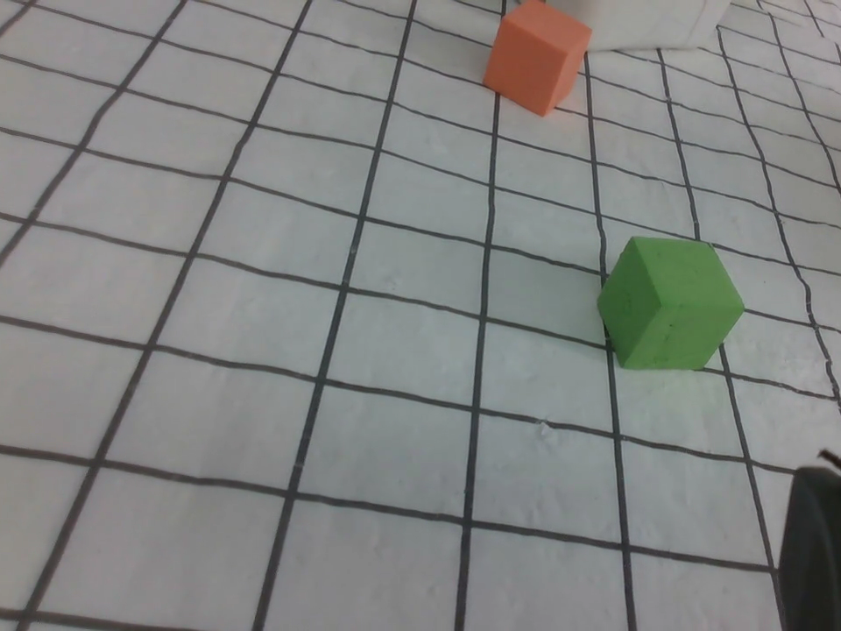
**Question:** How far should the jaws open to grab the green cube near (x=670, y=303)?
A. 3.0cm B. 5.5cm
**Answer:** B

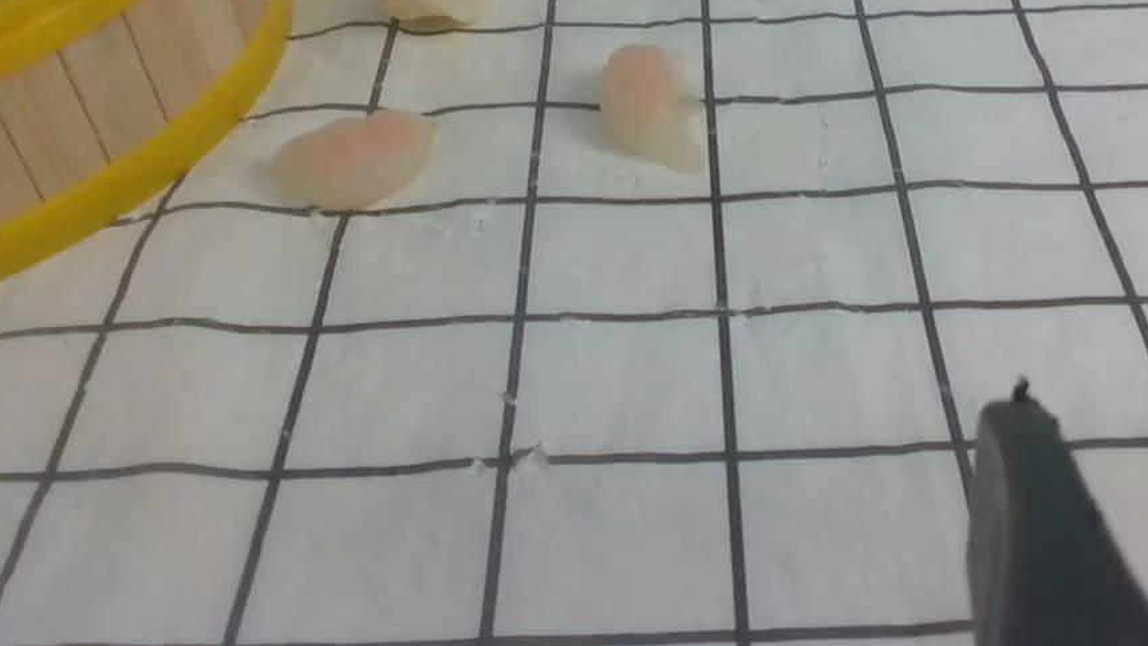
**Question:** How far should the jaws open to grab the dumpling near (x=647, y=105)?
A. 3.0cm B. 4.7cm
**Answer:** A

